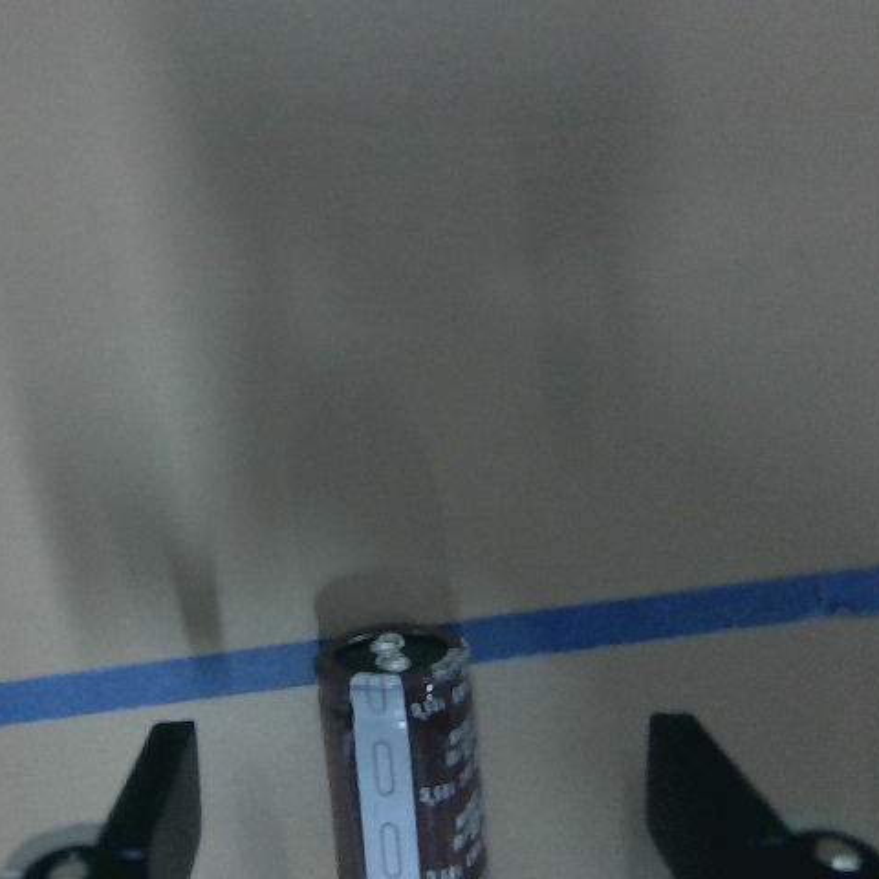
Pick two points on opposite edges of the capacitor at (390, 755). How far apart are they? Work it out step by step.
Physical size ≈ 3.1 cm
Endpoints: (329, 762), (475, 747)
Size in pixels = √((475 − 329)² + (762 − 747)²) = 147 px
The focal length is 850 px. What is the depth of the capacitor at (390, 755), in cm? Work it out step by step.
Depth = focal length × physical size ÷ size in pixels = 850 × 3.1 ÷ 147 = 17.9 cm
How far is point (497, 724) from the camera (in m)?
0.187
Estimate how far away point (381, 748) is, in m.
0.171
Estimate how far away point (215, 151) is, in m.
0.173
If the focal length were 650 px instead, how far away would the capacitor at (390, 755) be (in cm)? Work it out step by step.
Depth = focal length × physical size ÷ size in pixels = 650 × 3.1 ÷ 147 = 13.7 cm
